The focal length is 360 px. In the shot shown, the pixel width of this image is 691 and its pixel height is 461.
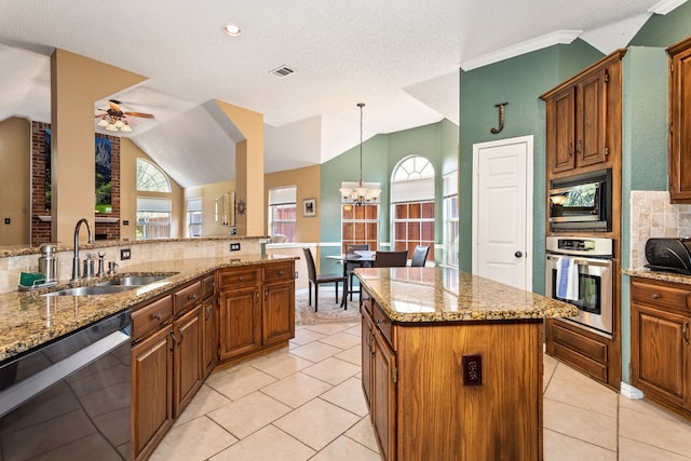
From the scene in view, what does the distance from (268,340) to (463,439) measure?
220 cm

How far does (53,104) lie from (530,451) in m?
4.31

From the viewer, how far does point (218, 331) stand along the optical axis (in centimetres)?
278

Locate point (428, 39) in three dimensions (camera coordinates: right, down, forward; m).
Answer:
(0.73, -1.70, 3.18)

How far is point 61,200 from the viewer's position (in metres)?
3.19

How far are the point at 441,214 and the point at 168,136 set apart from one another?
5364 mm

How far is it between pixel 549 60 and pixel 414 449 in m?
3.41

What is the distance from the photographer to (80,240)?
3508mm

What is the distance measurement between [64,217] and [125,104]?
9.07 ft

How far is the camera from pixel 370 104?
16.5ft

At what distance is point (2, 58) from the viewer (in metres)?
3.53

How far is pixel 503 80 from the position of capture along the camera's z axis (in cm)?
348

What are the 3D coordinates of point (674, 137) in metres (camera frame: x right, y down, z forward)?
(2.19, -0.62, 2.39)

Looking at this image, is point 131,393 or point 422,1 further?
point 422,1

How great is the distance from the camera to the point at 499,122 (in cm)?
350

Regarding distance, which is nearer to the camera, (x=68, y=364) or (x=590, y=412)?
(x=68, y=364)

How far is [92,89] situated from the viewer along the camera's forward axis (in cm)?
345

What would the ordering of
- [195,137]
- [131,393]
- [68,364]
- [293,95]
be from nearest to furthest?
1. [68,364]
2. [131,393]
3. [293,95]
4. [195,137]

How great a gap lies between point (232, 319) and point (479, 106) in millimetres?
3116

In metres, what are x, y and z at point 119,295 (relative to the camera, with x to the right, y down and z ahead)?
(-1.01, 0.29, 1.61)

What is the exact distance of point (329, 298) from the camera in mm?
5891

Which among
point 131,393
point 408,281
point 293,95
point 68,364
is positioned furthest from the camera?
point 293,95

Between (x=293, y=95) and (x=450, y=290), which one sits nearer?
(x=450, y=290)
